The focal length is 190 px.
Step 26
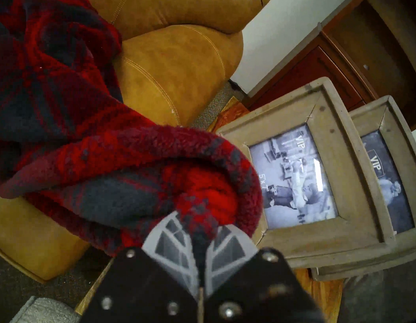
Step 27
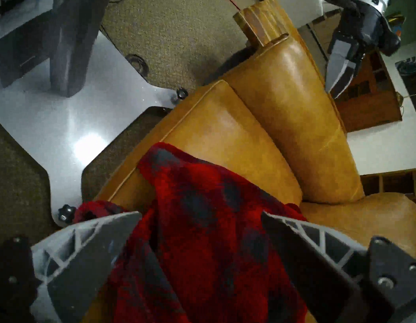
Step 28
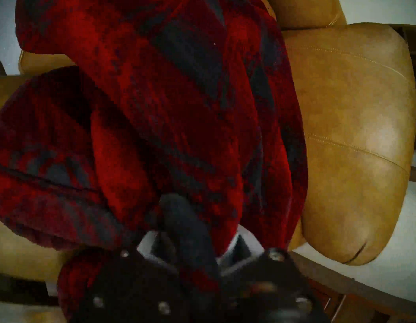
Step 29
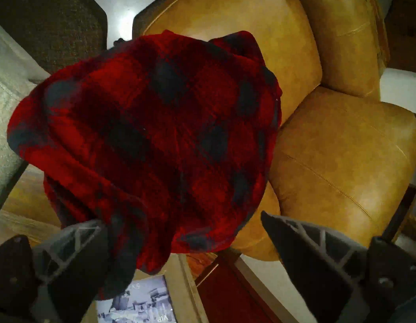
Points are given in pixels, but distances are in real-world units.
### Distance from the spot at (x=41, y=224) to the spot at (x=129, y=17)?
79.3 cm.

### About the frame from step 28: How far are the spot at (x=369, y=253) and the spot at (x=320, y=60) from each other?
56.5 cm.

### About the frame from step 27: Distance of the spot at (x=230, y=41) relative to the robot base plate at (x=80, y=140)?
127.9 cm.

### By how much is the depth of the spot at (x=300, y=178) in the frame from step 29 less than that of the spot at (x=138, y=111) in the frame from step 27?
15.4 cm.

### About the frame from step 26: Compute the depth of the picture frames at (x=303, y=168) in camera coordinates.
32.7 cm.

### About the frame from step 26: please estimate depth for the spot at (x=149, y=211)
11.8 cm.

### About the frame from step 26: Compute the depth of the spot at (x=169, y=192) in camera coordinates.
11.8 cm.

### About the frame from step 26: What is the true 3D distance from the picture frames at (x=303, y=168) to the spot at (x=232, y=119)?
25.3 cm.

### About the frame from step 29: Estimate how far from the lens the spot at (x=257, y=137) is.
34.5 cm.

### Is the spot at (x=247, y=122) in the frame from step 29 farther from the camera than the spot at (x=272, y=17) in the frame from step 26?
No.

